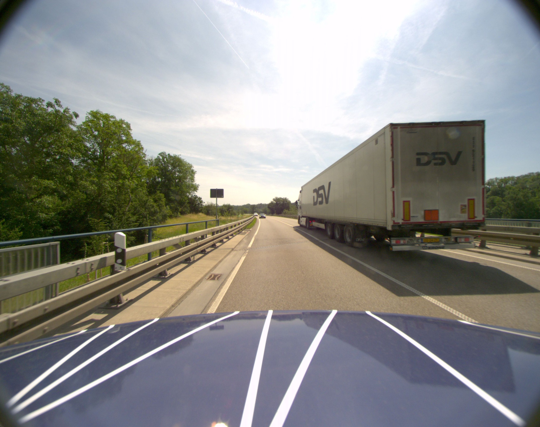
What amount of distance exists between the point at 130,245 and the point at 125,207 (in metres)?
6.03

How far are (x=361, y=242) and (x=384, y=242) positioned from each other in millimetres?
894

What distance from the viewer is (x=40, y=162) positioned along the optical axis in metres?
19.6

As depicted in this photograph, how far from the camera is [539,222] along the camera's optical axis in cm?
371

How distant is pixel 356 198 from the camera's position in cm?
710

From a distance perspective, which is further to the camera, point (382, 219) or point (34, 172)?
point (34, 172)

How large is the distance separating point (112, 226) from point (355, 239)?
106 feet

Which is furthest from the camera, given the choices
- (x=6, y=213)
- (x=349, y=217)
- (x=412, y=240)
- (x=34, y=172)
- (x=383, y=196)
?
(x=6, y=213)

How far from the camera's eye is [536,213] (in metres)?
3.80

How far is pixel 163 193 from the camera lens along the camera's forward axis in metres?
58.0

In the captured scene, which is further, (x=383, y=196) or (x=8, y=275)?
(x=383, y=196)

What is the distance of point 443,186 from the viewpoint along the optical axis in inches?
144

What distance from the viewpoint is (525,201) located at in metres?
3.75

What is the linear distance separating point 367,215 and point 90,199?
3432 centimetres

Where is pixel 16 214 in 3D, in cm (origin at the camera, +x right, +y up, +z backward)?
(-2916, 16, -2175)

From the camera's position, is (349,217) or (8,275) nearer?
(8,275)

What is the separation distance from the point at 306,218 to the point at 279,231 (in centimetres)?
379

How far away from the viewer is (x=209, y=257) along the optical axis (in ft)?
22.5

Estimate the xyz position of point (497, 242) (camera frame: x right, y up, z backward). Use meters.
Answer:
(5.19, -0.62, -4.35)

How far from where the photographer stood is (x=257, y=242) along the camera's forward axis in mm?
10929

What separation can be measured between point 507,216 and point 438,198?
1.46 meters

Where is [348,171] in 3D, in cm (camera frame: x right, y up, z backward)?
(311, 176, -760)

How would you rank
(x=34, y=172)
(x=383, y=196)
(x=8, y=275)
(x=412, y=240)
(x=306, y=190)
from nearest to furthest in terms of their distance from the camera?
(x=8, y=275) → (x=412, y=240) → (x=383, y=196) → (x=306, y=190) → (x=34, y=172)
